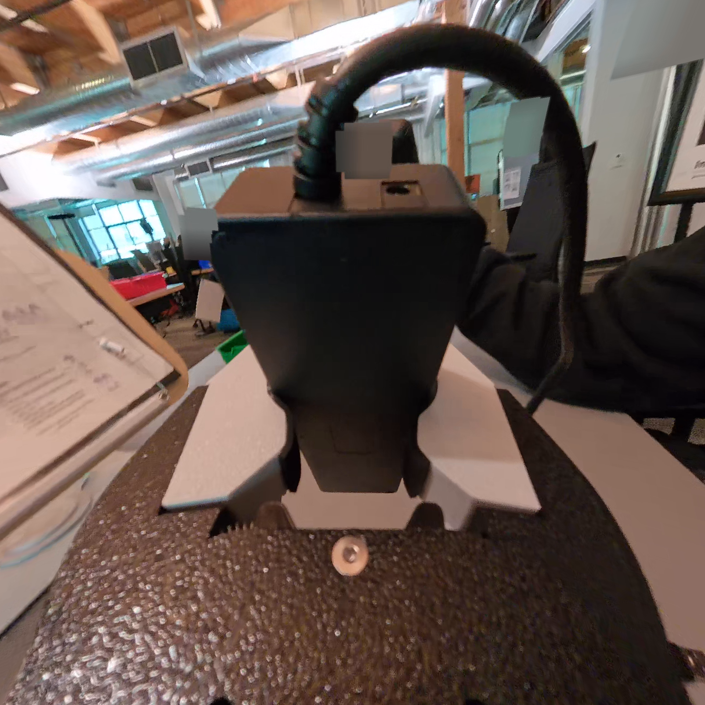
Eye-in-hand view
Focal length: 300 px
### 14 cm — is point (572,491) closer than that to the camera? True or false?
true

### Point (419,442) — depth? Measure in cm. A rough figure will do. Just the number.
7

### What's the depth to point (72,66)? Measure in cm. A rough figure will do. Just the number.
366

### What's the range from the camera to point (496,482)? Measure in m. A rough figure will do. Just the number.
0.07

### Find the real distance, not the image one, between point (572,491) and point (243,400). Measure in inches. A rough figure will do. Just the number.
3

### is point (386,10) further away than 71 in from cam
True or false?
true

